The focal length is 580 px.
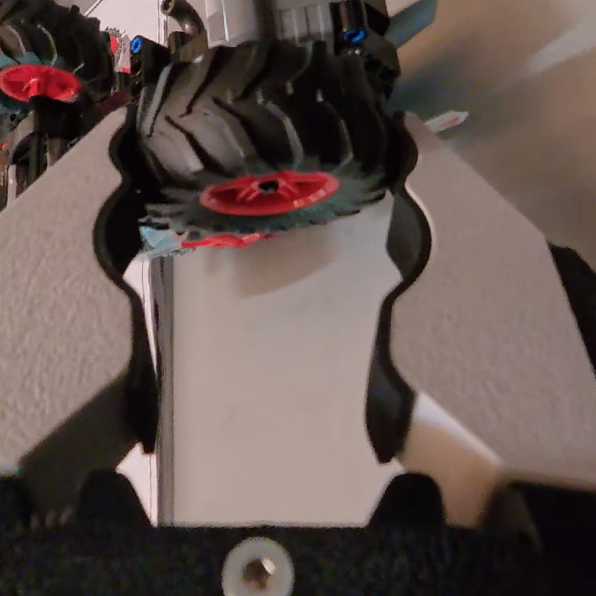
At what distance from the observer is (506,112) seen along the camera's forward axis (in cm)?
17.2

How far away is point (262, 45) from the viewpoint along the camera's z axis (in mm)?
101

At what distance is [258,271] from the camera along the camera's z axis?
252mm

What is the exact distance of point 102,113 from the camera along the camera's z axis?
192 mm

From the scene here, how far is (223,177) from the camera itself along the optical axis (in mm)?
103

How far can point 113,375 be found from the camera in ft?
0.24

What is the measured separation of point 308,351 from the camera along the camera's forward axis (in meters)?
0.23

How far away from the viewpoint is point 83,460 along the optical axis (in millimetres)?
71
